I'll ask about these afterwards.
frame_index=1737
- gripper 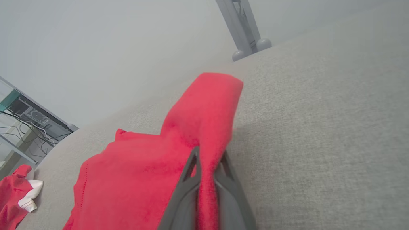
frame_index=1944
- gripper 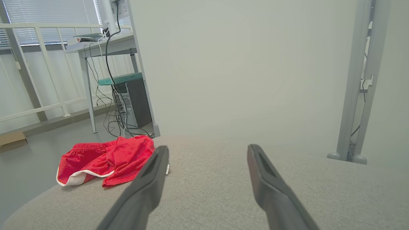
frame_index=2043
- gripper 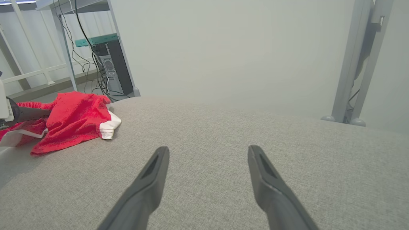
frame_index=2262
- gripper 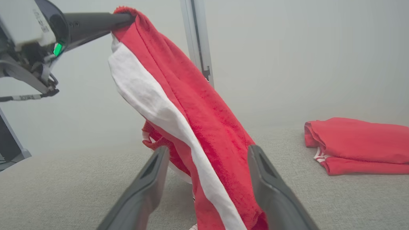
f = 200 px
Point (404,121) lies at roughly 0.69 m from the camera.
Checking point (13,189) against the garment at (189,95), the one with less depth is the garment at (189,95).
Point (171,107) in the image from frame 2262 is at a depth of 0.17 m.
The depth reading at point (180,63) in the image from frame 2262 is 0.22 m.
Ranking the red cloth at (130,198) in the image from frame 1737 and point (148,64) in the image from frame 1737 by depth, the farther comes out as point (148,64) in the image from frame 1737.
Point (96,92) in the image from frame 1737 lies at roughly 0.81 m from the camera.
